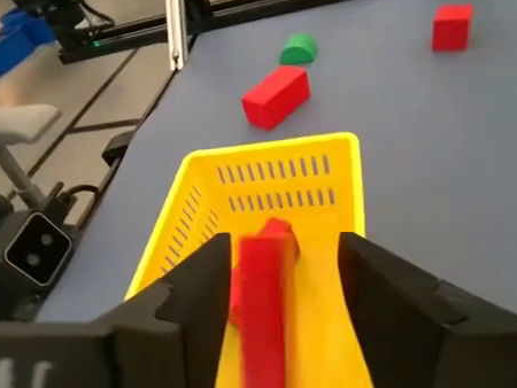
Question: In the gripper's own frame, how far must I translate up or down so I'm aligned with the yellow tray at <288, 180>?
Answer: Down by 2.7 centimeters.

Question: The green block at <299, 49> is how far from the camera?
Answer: 39.7 centimeters.

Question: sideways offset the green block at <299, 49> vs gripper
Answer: Right by 4.2 centimeters.

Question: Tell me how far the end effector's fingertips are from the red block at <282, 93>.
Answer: 23.9 centimeters.

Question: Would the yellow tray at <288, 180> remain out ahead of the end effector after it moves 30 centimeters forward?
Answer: No.

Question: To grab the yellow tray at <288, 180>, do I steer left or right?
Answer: Right.

